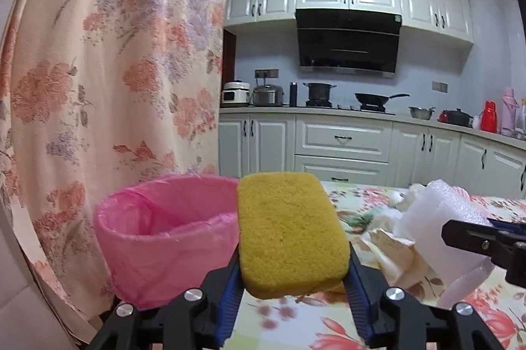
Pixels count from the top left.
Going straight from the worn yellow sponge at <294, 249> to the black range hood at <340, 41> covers two hundred twenty-one centimetres.
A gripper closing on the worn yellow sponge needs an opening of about five centimetres.
